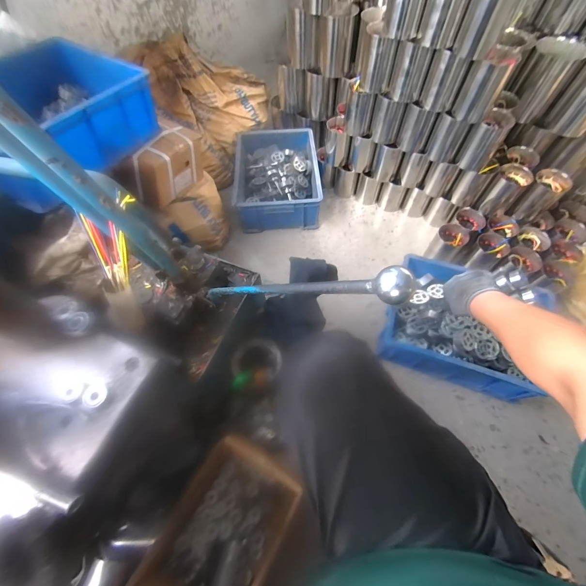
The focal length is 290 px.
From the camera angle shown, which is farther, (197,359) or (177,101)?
(177,101)

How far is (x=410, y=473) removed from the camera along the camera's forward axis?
341 mm

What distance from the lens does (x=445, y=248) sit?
951mm

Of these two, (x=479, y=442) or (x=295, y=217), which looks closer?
(x=479, y=442)

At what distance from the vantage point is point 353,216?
3.605 ft

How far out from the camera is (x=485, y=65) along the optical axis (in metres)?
0.646

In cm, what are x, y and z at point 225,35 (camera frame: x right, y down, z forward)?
(-31.6, -121.3, 136.6)

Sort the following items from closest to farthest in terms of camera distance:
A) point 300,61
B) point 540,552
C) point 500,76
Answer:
point 540,552 < point 500,76 < point 300,61

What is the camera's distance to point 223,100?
1077 millimetres

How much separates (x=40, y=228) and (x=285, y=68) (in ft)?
3.054

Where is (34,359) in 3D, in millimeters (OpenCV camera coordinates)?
(-358, 91, 401)

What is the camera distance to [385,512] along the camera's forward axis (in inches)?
13.09

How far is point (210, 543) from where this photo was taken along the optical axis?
24.35 inches

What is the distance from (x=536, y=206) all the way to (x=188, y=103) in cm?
122.4

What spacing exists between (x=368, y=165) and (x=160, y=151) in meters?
0.661

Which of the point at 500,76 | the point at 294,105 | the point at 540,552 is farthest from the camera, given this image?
the point at 294,105

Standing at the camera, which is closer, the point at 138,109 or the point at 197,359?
the point at 197,359

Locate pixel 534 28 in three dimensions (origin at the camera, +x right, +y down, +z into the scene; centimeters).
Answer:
(64.7, -71.0, 77.7)

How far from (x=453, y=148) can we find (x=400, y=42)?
0.306 metres

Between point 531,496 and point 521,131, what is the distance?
970 mm

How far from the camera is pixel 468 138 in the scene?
793 mm

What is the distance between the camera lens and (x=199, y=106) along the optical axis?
3.635 feet

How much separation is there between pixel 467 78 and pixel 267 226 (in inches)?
26.24
